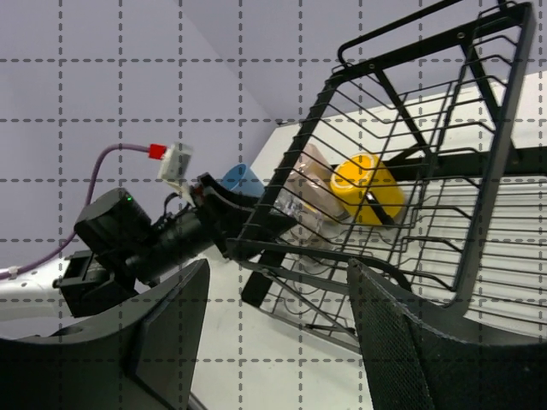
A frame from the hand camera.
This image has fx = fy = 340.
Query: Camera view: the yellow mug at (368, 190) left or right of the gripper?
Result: right
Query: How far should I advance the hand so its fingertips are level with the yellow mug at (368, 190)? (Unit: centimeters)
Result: 23.2
